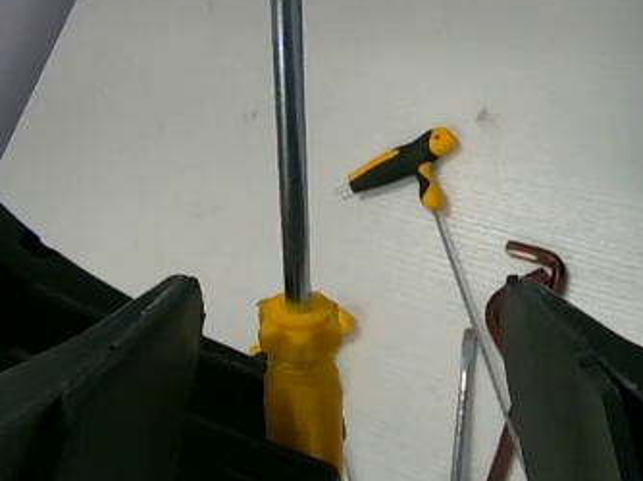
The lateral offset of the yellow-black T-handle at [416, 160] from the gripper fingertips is 4.4 cm to the right.
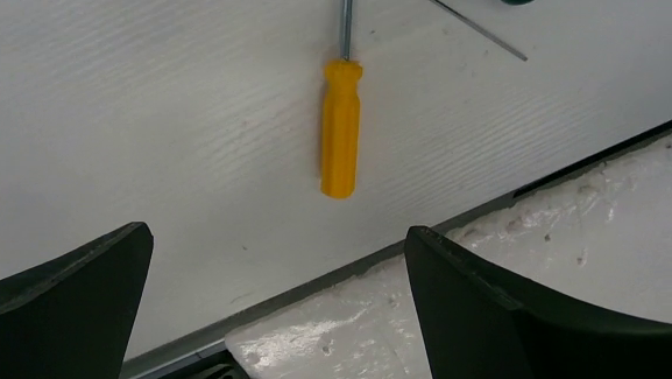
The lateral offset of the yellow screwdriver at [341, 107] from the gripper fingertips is 2.7 cm to the right.
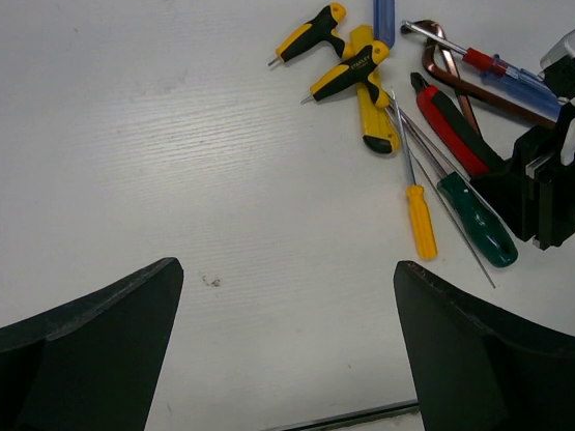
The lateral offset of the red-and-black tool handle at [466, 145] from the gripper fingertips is 15.2 cm to the right.
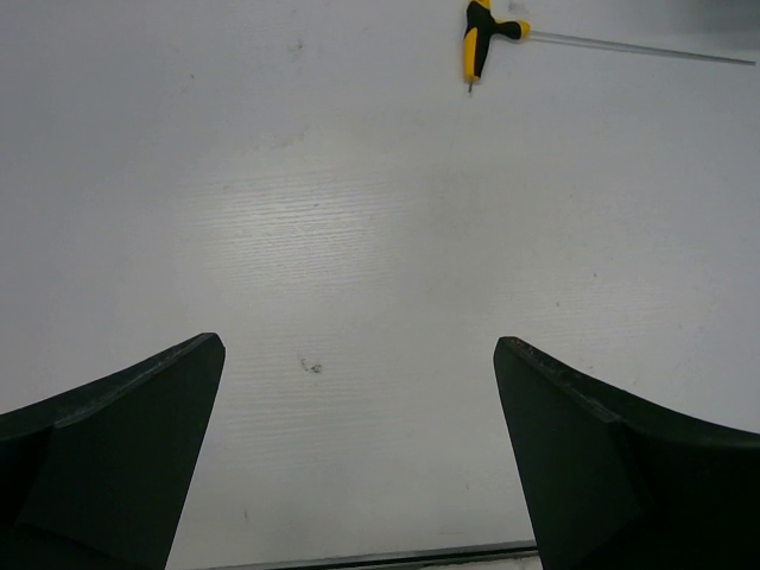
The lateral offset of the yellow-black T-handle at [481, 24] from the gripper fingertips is 9.3 cm to the right.
